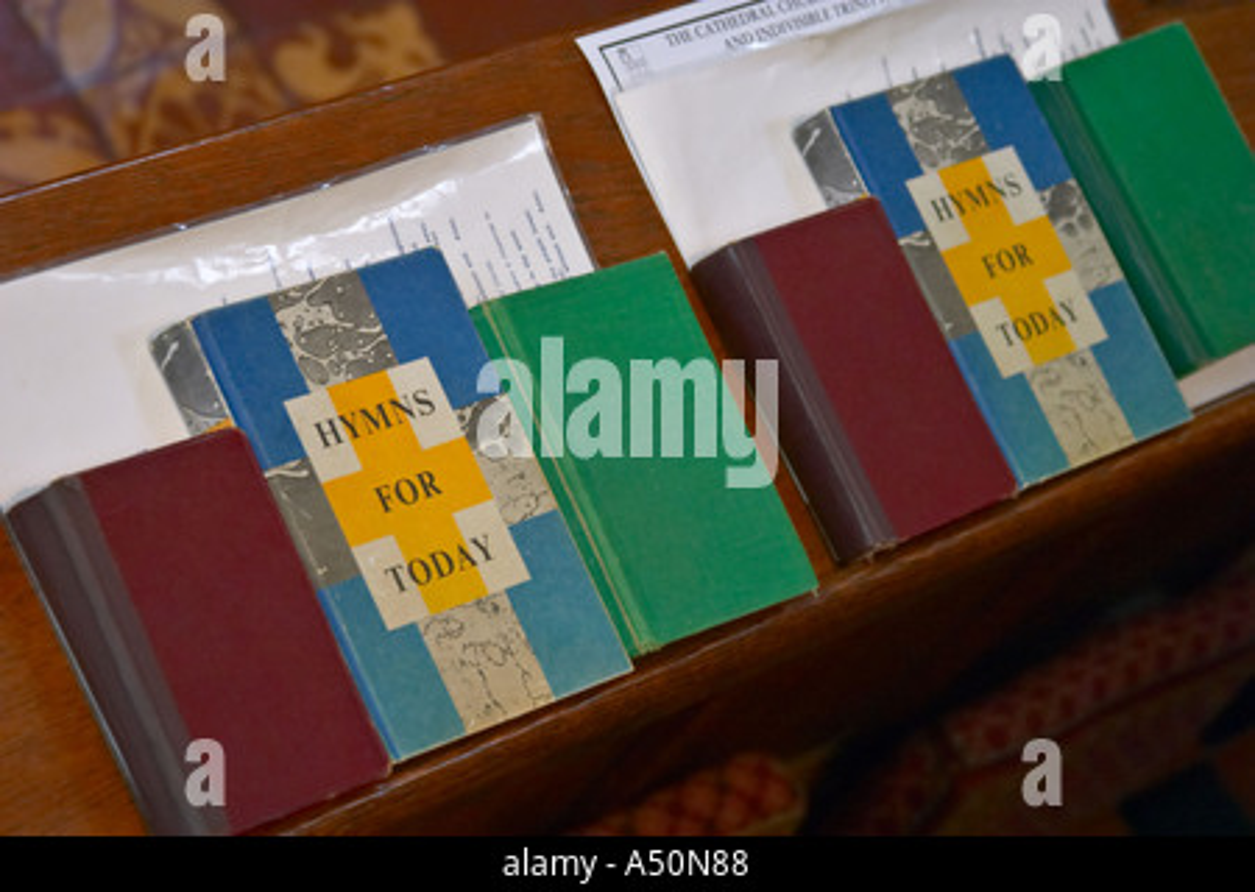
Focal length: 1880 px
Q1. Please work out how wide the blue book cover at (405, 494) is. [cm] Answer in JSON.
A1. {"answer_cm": 12.3}

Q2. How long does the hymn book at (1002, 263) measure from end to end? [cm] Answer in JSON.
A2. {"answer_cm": 19.2}

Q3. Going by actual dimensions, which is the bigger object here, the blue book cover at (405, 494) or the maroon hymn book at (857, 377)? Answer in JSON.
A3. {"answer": "blue book cover"}

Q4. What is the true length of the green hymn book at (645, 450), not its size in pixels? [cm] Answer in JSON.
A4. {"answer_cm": 15.7}

